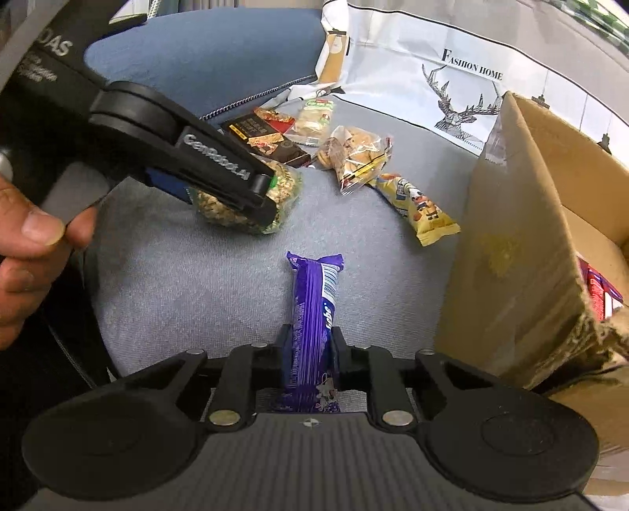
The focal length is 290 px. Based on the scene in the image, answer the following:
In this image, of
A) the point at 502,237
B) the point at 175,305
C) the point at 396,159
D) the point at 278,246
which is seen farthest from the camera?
the point at 396,159

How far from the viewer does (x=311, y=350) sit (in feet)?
0.419

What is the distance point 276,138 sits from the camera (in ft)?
0.989

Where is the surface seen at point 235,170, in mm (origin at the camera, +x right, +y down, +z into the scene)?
(-31, -38, 112)

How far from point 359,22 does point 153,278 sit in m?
0.623

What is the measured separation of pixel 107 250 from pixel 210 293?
0.353 feet

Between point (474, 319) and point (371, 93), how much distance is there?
20.49 inches

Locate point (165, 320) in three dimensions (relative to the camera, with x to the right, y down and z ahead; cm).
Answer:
(-9.9, 3.8, 17.9)

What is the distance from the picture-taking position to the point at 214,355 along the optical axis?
0.169 metres

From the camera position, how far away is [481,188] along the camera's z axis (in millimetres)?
227

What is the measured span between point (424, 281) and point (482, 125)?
1.393 ft

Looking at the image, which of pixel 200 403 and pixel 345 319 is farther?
pixel 345 319

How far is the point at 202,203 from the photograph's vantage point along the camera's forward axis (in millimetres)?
196

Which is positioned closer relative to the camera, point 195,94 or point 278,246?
point 278,246

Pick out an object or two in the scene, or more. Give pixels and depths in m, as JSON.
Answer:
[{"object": "purple bar", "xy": [315, 311], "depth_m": 0.142}, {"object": "cardboard box", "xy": [511, 256], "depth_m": 0.109}]

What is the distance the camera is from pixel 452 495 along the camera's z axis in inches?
1.28

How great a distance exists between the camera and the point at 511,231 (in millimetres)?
118

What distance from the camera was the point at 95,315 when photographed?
0.173 metres
